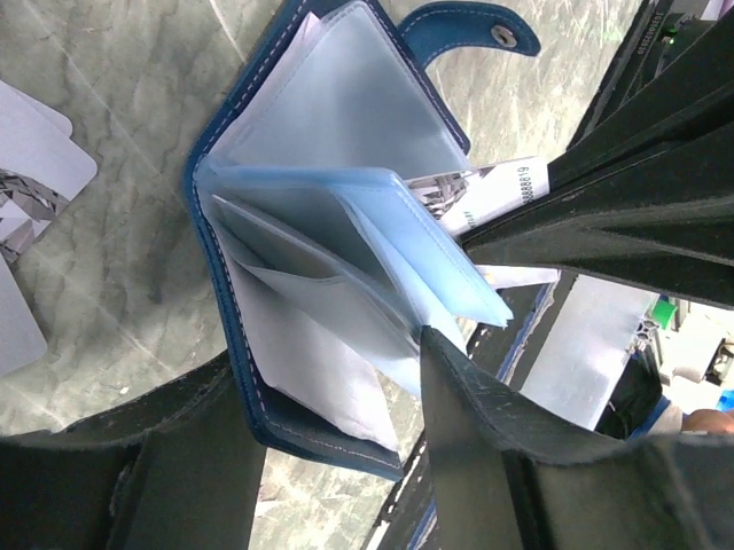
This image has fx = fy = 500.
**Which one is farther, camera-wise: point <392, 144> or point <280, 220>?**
Point <392, 144>.

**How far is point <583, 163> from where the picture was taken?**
118 millimeters.

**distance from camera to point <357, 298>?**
126 millimeters.

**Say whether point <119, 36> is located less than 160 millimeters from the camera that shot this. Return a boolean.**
True

